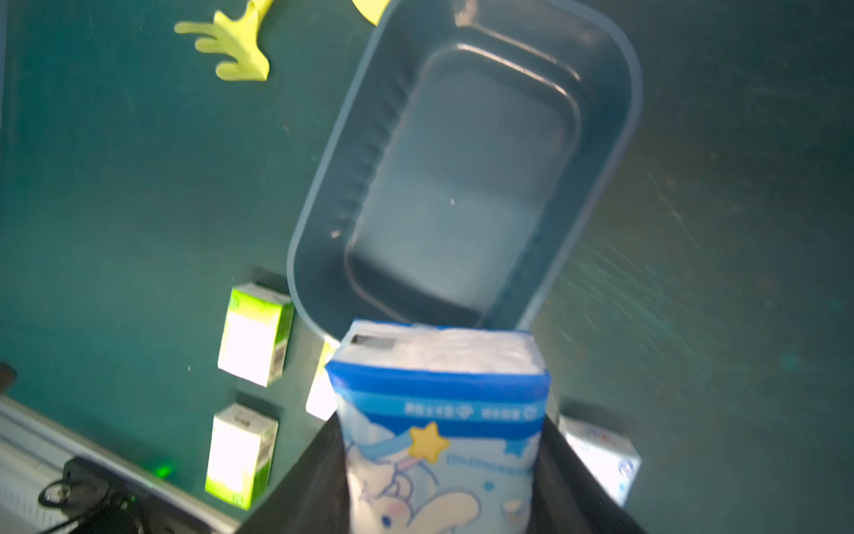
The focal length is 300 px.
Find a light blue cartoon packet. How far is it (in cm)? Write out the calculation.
Position in the image: (443, 394)
Opposite edges: (341, 427), (541, 427)
Apparent size = 541 - 341 = 200 px
Physical size: about 4.5 cm
Distance from the camera = focal length * physical size / apparent size = 300 * 4.5 / 200 = 6.8 cm
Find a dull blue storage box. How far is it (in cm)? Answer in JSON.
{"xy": [487, 123], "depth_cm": 23.5}
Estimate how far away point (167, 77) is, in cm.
29.0
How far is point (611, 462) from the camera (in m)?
0.223
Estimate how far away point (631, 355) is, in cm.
23.6
